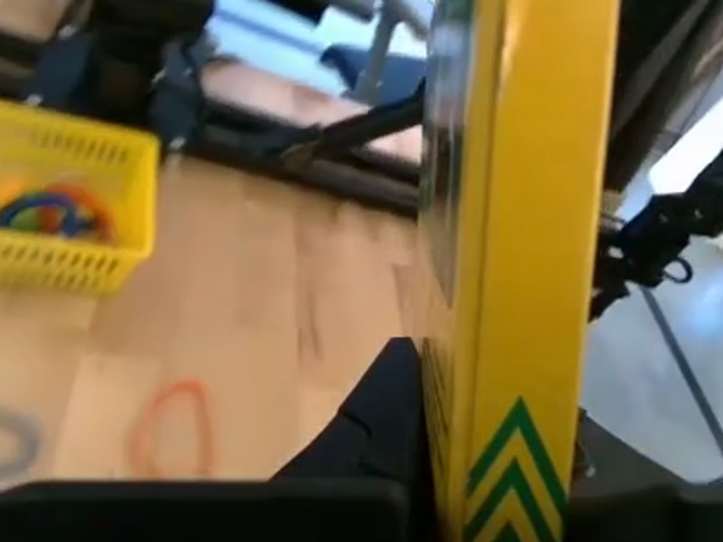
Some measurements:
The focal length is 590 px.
How much distance lies between the spot at pixel [354, 160] and the spot at pixel [261, 0], point to point in centimeters? Answer: 27.0 centimeters
Nearer to camera: the spot at pixel [4, 120], or the spot at pixel [261, 0]? Answer: the spot at pixel [4, 120]
Quick one: depth of the spot at pixel [202, 138] in centimeters? Answer: 50.7 centimeters
What's the z-distance of the spot at pixel [221, 292] from the camera in centimeters? Answer: 43.8 centimeters
Given the spot at pixel [187, 392] and the spot at pixel [274, 113], return the one farther from the camera. Answer: the spot at pixel [274, 113]
Depth estimate for the spot at pixel [354, 160], please. I need it in centimeters. Answer: 59.2 centimeters
Based on this photo, what's the distance between the spot at pixel [4, 120] and the spot at pixel [274, 113] in centimeters? Answer: 26.1 centimeters
What distance is there between the spot at pixel [187, 392] and the spot at pixel [221, 292] in centimeters? Answer: 8.7 centimeters
